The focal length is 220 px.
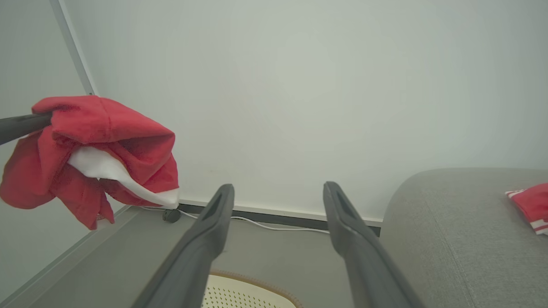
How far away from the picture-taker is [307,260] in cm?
66.4

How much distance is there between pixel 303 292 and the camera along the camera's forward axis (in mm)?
576

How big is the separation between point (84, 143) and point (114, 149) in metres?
0.023

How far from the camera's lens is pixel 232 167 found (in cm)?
75.8

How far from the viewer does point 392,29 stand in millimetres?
461

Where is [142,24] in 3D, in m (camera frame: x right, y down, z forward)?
(-0.365, -0.361, 0.601)

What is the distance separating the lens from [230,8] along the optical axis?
1.728 feet

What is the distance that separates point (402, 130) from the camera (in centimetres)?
55.4

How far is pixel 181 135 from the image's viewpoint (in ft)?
2.446

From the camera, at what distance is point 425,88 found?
49.5cm

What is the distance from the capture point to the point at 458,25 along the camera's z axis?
1.393 feet

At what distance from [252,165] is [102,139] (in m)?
0.556

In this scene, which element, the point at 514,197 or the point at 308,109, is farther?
the point at 308,109

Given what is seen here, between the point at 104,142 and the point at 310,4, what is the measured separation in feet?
1.607

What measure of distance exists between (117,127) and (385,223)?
1.772ft

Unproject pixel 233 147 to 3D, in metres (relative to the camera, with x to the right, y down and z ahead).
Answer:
(-0.132, -0.019, 0.719)

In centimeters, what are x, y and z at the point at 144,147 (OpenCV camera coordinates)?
(-12.2, -0.7, 20.8)

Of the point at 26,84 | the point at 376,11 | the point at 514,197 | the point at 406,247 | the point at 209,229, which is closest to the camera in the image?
the point at 209,229

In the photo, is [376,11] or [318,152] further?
[318,152]

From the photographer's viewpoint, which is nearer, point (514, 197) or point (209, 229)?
point (209, 229)

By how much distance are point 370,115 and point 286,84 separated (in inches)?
9.02

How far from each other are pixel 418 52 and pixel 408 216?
347mm

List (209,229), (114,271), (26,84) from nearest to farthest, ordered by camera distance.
(209,229)
(26,84)
(114,271)
